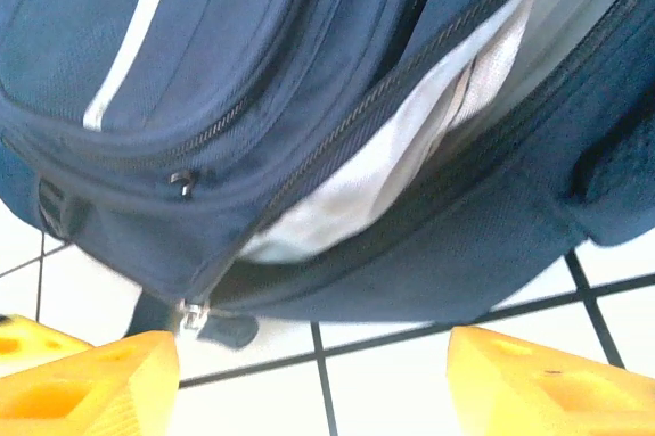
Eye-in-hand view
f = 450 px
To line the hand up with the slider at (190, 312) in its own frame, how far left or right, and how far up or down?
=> Go 1.5 inches to the left and 1.1 inches down.
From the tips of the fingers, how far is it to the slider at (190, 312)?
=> I'd put it at 2.5 inches.
